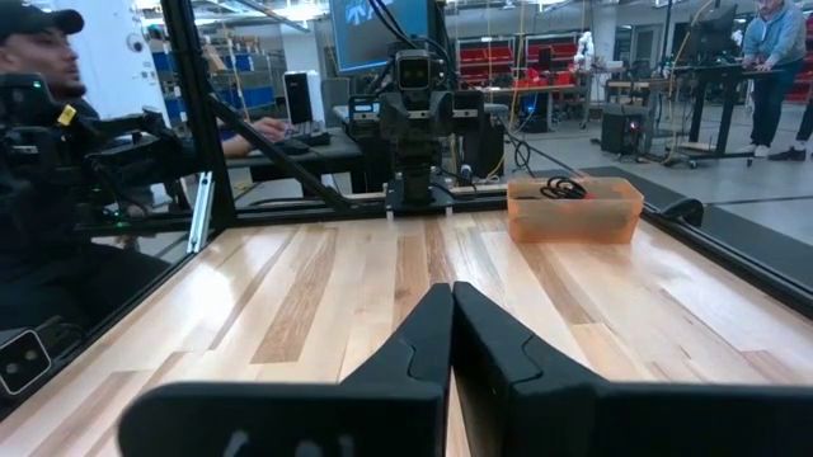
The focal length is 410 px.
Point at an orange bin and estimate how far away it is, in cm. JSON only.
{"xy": [597, 221], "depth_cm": 58.7}
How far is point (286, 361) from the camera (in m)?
0.393
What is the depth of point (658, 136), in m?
4.292
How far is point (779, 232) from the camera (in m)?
2.576
